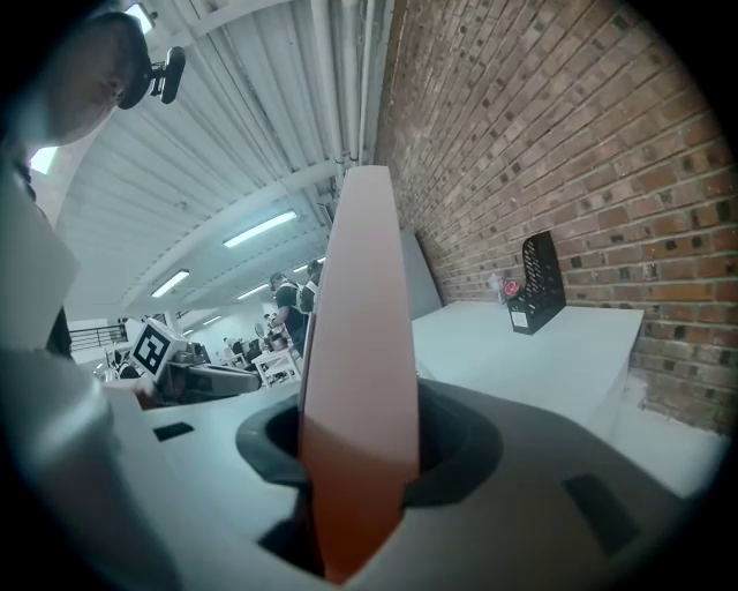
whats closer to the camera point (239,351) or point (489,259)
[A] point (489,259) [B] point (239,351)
[A] point (489,259)
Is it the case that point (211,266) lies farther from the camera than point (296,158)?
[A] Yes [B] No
[A] Yes
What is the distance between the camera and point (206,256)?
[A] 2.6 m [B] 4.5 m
[A] 2.6 m
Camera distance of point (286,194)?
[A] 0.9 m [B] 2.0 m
[B] 2.0 m
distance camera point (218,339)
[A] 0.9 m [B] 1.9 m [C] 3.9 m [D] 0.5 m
[C] 3.9 m
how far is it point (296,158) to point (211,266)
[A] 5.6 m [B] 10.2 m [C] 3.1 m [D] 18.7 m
[C] 3.1 m
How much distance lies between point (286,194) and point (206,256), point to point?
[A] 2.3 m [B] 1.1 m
[A] 2.3 m
